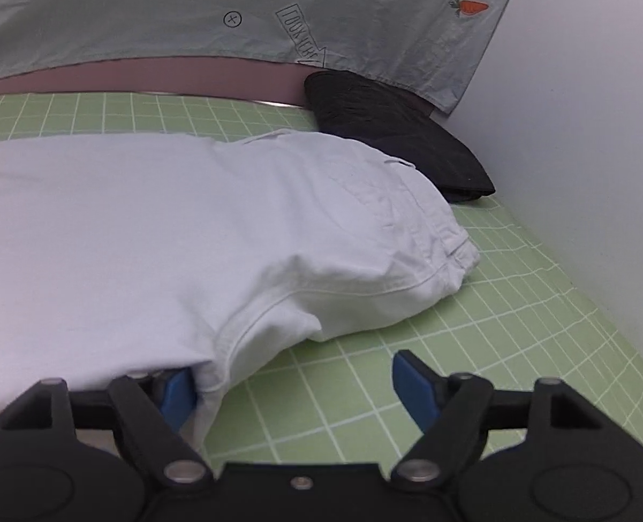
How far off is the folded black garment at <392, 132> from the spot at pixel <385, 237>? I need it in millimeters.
294 mm
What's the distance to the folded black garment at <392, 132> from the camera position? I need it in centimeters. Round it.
54 cm
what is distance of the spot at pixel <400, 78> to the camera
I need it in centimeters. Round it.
69 cm
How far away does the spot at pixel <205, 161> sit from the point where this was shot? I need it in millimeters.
345 mm
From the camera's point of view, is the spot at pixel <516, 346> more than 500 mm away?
No
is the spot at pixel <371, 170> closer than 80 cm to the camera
Yes
